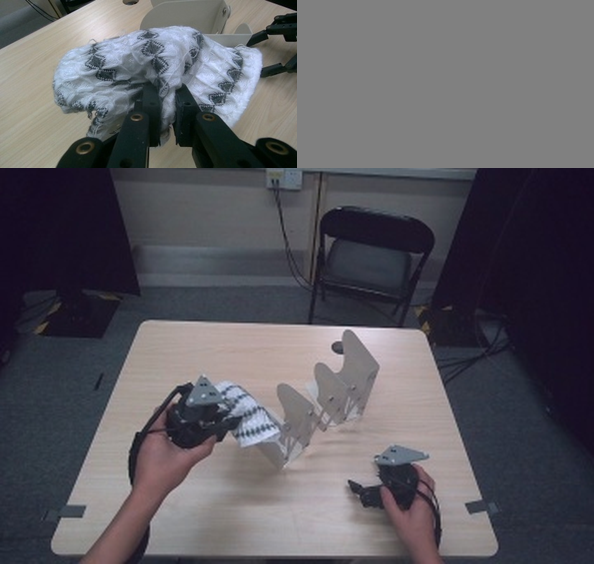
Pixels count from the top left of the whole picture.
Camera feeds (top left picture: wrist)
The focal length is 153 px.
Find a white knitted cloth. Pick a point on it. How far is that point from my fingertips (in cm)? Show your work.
Where the fingertips would meet: pixel (161, 94), depth ≈ 11.4 cm
White knitted cloth: pixel (158, 66), depth ≈ 8.5 cm
Ahead = object depth − fingertip depth = 8.5 − 11.4 = -2.9 cm
Right of the fingertips ≈ -0.4 cm
Down from the fingertips ≈ -1.7 cm
Straight-line distance = √(ahead² + right² + down²) = √((-2.9)² + (-0.4)² + (-1.7)²) = 3.4 cm
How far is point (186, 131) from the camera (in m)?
0.076
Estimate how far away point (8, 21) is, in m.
1.351
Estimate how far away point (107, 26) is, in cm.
39.3
